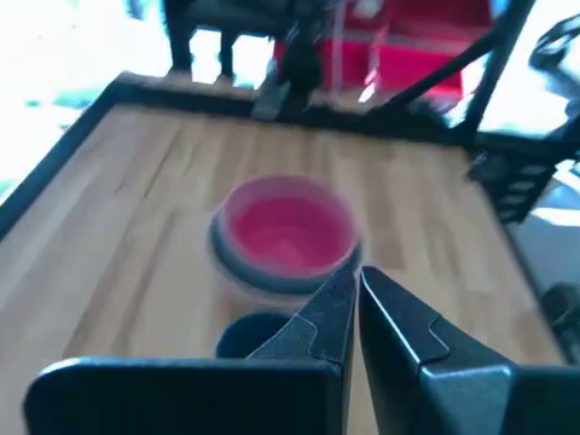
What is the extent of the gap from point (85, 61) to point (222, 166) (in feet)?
9.493

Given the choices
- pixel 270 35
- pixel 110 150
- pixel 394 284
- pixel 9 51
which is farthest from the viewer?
pixel 9 51

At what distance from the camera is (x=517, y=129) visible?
2.843 feet

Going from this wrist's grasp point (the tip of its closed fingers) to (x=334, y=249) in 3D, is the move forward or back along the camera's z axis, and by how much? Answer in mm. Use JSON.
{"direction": "forward", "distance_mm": 348}

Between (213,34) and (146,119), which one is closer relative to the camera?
(146,119)

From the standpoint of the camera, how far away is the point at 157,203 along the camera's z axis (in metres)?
0.602

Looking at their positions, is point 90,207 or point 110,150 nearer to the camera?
point 90,207

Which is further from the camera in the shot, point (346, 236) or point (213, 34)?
point (213, 34)

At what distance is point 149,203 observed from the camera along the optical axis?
0.600 m

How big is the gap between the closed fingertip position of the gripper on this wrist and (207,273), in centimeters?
42.5

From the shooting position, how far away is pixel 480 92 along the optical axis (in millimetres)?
768

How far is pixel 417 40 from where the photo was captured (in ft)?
6.623

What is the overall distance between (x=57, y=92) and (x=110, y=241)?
2556 millimetres

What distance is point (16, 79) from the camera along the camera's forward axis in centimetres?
267.3

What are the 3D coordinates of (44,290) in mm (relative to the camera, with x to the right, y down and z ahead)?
(-288, 86, 475)

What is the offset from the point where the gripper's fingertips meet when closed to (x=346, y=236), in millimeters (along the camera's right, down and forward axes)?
(47, 1, 337)

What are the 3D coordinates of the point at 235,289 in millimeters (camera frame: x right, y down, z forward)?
(-54, 72, 396)

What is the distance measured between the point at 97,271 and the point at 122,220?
93mm

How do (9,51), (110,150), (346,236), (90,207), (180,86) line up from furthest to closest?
(9,51) > (180,86) > (110,150) > (90,207) > (346,236)

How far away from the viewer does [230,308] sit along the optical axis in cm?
47.5

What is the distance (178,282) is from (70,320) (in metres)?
0.121

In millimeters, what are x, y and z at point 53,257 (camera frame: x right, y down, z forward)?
(-297, 51, 510)

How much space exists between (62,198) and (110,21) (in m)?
3.219

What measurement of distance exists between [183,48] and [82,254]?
745 mm

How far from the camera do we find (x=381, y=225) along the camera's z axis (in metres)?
0.615

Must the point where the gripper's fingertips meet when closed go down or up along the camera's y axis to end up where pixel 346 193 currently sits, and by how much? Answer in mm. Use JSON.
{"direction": "up", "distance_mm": 60}

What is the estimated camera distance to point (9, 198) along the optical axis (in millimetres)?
560
